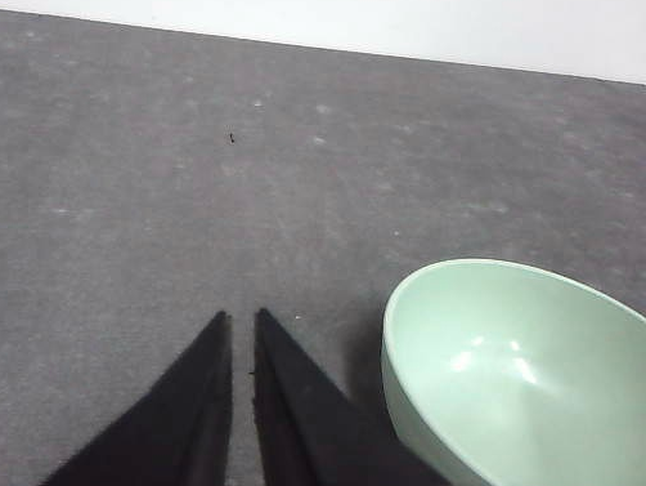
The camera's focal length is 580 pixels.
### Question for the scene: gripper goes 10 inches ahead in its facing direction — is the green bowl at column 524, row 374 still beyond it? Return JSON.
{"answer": false}

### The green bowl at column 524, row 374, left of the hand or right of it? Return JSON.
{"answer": "right"}

